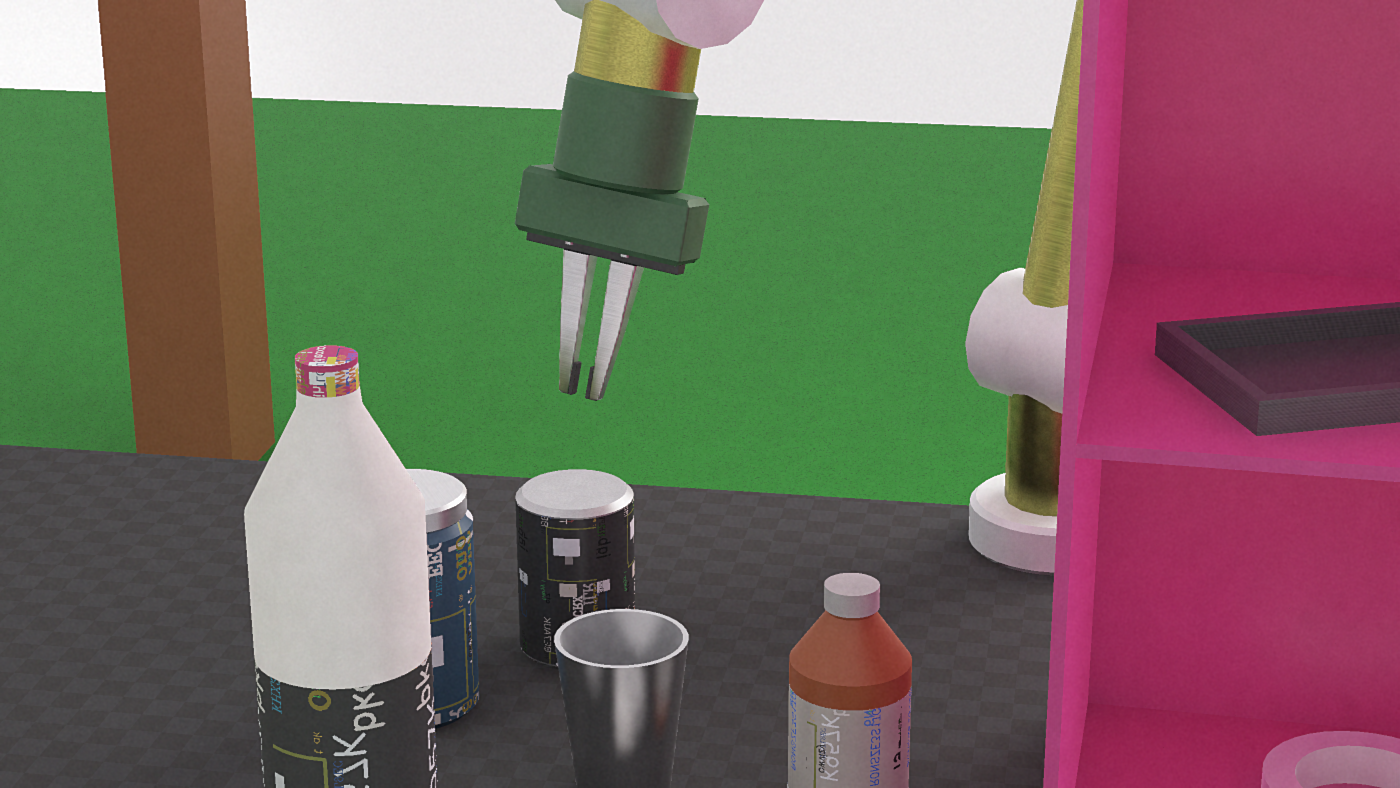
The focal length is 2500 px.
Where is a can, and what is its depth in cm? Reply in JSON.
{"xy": [571, 553], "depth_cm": 154.1}
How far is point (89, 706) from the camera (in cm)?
153.0
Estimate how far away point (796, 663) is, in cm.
135.2
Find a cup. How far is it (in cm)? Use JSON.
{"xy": [623, 699], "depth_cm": 136.8}
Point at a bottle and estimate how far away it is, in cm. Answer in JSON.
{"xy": [340, 596], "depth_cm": 119.5}
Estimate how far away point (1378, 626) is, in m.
1.460
